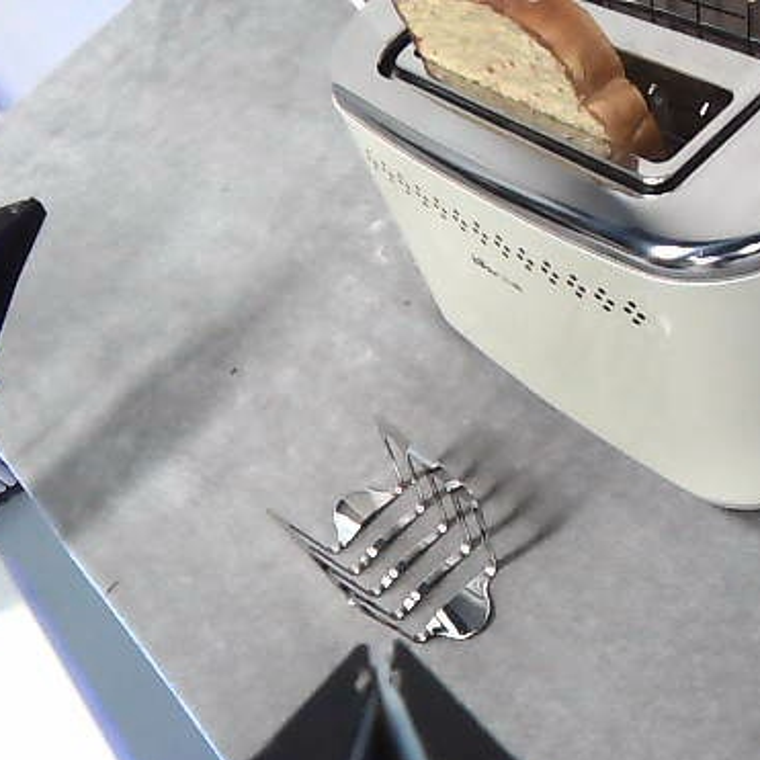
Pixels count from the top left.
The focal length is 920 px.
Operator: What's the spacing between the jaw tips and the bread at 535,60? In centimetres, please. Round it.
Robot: 26
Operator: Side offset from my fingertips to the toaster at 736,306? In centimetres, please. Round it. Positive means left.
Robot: -11
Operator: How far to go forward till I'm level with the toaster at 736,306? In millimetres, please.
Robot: 189
